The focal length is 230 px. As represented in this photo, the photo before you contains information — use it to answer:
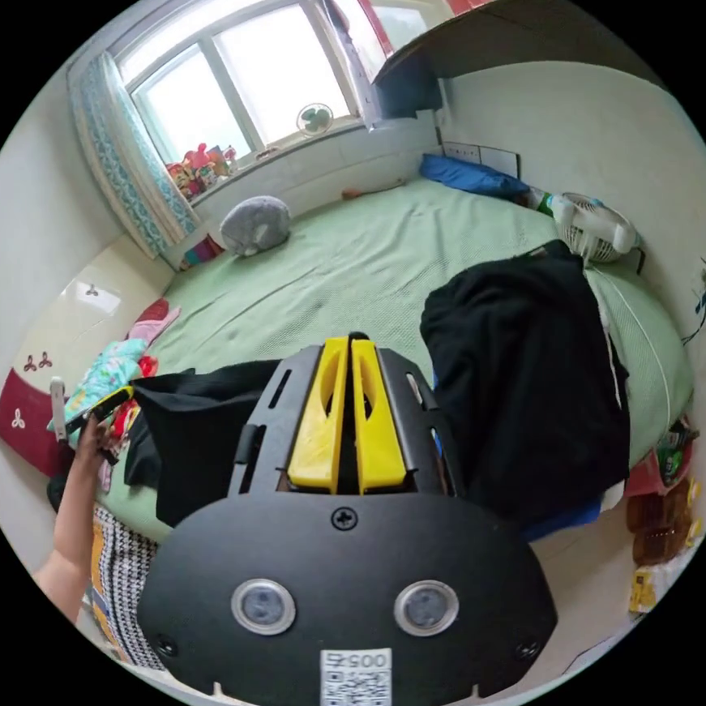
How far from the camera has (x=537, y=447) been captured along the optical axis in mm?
160

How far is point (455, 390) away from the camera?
20.4 cm

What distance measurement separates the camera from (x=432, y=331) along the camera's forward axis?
274 mm

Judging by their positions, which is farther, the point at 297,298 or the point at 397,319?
the point at 297,298

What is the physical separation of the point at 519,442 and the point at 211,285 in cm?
134.0

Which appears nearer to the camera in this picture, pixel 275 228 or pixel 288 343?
pixel 288 343

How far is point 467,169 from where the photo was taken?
0.771 meters

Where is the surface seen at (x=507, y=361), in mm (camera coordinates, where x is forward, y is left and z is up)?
(201, -159, -9)

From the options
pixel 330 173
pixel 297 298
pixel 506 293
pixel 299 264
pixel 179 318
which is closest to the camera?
pixel 506 293

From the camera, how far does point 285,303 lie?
2.141 feet

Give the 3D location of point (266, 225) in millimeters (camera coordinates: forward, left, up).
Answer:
(983, 438, 636)

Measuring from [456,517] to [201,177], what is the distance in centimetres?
191.0

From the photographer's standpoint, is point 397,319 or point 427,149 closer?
point 397,319

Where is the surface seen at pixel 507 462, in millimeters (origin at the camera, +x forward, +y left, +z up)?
(165, -140, -101)

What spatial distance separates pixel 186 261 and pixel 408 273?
1744mm

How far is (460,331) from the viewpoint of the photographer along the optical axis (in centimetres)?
23.1

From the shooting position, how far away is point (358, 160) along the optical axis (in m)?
1.097

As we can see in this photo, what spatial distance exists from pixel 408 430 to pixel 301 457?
36 millimetres

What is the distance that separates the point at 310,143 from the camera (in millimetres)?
996

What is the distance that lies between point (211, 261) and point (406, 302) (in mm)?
1529

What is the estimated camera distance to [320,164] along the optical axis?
1.097m

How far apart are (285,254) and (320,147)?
80.0 centimetres

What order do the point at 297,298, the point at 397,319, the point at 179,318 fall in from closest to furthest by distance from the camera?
the point at 397,319
the point at 297,298
the point at 179,318
